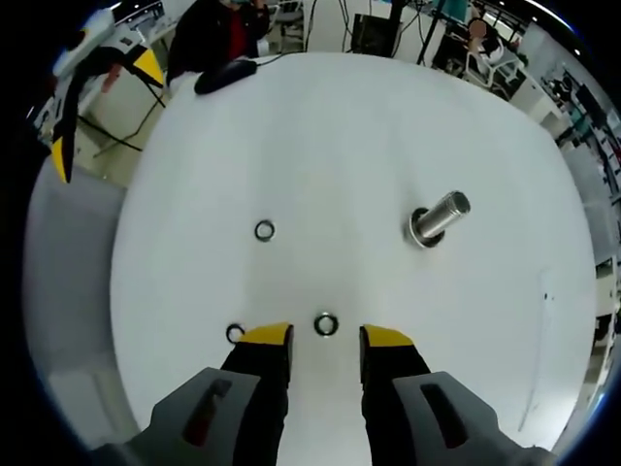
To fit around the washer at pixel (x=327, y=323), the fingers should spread 1.9cm.
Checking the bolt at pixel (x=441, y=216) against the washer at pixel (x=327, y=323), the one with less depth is the bolt.
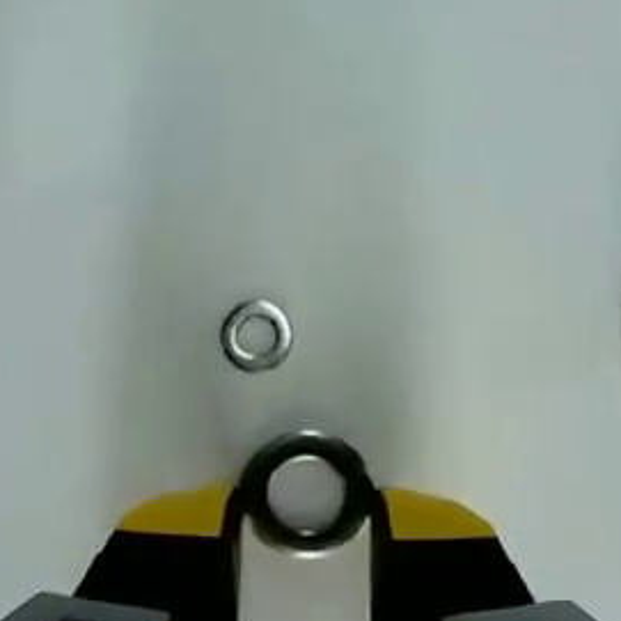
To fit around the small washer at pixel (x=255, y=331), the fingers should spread 2.0cm.
